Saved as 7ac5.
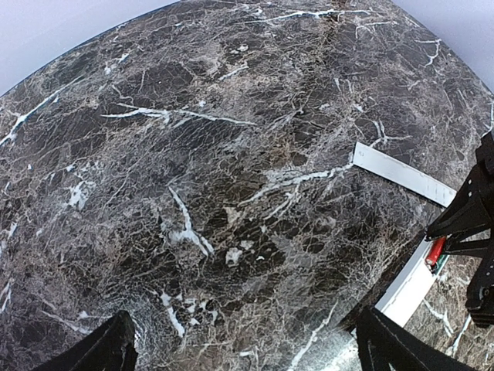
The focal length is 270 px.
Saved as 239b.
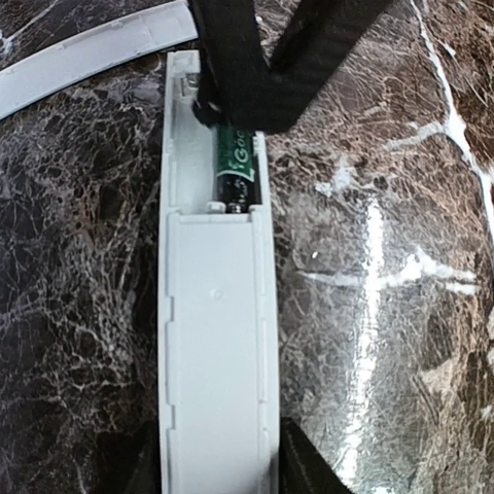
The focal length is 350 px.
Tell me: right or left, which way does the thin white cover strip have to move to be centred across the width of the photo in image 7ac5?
left
